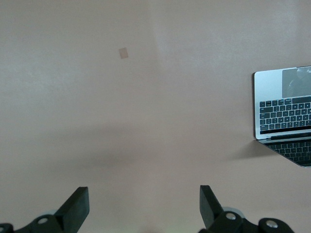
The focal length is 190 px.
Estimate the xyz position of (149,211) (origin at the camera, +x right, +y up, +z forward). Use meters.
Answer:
(-0.026, -0.323, 0.649)

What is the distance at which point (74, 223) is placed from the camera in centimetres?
12.5

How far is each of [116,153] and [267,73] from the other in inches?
20.59

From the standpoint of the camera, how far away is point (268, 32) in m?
0.539

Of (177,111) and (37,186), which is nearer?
(177,111)

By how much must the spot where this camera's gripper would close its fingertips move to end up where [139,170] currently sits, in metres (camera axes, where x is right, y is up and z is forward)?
(-0.048, -0.110, 0.458)

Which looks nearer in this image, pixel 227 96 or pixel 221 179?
pixel 227 96

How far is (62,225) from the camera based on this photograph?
0.111 m

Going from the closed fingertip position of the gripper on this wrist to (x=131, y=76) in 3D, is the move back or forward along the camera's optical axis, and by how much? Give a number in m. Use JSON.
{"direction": "forward", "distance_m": 0.404}

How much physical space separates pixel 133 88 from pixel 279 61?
443 mm

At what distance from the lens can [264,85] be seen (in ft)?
1.838

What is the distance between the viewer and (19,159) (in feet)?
2.040

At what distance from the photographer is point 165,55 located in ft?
1.823

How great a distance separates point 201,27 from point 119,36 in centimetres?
23.8

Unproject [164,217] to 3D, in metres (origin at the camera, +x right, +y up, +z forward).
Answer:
(0.024, -0.343, 0.651)

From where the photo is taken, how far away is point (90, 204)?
0.647 m

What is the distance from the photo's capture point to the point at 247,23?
0.536 meters

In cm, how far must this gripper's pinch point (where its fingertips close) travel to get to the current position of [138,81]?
44.5

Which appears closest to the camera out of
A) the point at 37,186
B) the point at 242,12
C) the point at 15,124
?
the point at 242,12

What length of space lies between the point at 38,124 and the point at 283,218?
88.1cm

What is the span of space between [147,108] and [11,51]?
1.451 ft

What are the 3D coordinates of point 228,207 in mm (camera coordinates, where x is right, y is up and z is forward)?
(242, -303, 632)

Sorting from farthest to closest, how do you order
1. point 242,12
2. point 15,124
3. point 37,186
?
1. point 37,186
2. point 15,124
3. point 242,12

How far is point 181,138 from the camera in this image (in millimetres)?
600

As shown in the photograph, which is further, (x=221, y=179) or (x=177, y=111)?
(x=221, y=179)

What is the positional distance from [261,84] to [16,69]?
742 millimetres

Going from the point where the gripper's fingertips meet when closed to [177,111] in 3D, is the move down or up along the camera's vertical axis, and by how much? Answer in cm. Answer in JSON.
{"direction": "up", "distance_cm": 8.5}
